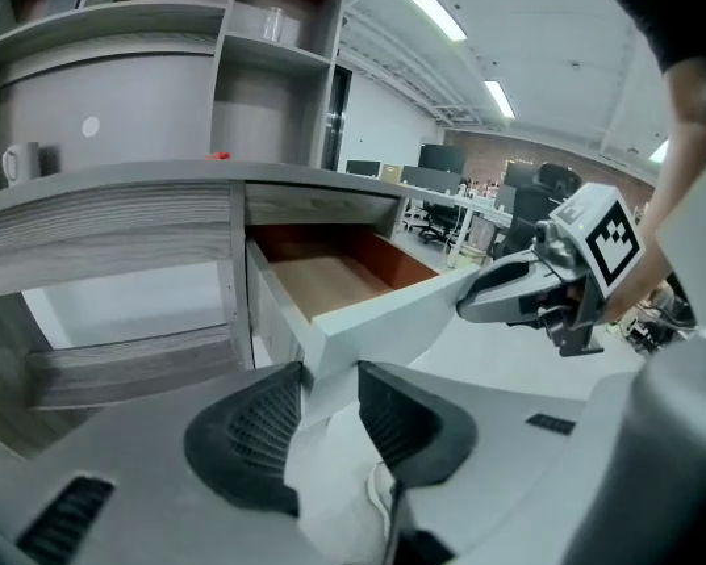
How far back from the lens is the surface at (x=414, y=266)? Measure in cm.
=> Roughly 23.1 centimetres from the viewpoint.
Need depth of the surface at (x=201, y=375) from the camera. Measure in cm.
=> About 36.8 centimetres from the camera.
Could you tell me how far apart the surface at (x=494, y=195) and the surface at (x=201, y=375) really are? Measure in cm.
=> Estimated: 260.2 centimetres.
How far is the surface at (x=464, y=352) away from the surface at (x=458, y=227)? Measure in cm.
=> Roughly 208.6 centimetres in a straight line.
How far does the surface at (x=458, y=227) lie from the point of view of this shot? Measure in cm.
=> The depth is 259.1 centimetres.
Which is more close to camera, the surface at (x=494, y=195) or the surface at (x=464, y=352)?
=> The surface at (x=464, y=352) is nearer.
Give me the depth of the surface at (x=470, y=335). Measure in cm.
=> About 121.2 centimetres.
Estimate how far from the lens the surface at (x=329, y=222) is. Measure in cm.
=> About 23.4 centimetres from the camera.
